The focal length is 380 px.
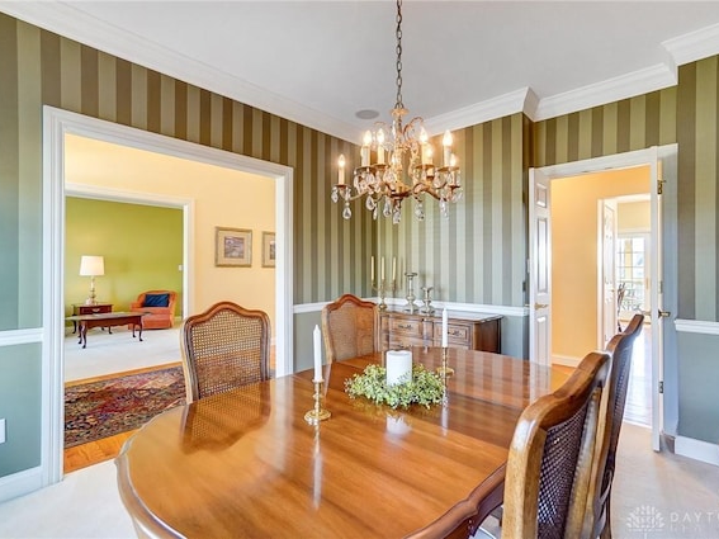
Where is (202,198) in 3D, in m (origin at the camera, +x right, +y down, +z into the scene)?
(-2.62, -1.18, 6.28)

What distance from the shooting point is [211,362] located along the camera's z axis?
1.80 m

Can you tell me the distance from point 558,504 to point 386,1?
2.41 m

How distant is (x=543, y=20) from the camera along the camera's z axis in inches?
90.0

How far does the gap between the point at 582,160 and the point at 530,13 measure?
4.81 ft

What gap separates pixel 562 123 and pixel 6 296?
4218 mm

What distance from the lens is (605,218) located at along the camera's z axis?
4960 millimetres

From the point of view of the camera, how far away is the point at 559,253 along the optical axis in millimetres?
5068

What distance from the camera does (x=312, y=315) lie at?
376 centimetres

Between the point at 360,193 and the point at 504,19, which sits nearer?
the point at 360,193

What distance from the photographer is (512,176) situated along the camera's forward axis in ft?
11.1

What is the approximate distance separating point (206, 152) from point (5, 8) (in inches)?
49.1

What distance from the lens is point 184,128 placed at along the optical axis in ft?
9.26

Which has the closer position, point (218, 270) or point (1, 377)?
point (1, 377)

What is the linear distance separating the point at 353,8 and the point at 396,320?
253 centimetres

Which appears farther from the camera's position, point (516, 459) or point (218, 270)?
point (218, 270)

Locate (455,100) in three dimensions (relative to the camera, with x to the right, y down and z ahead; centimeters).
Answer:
(87, -152, 340)

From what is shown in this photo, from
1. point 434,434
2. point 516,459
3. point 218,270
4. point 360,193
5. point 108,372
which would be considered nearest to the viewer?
point 516,459

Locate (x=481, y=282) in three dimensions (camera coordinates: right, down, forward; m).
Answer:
(1.16, 0.12, 3.57)

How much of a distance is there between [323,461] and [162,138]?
8.34ft

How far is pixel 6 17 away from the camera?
2.08 m

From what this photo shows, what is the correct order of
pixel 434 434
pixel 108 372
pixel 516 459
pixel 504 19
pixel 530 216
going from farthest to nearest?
pixel 108 372
pixel 530 216
pixel 504 19
pixel 434 434
pixel 516 459

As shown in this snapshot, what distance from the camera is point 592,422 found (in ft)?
2.95
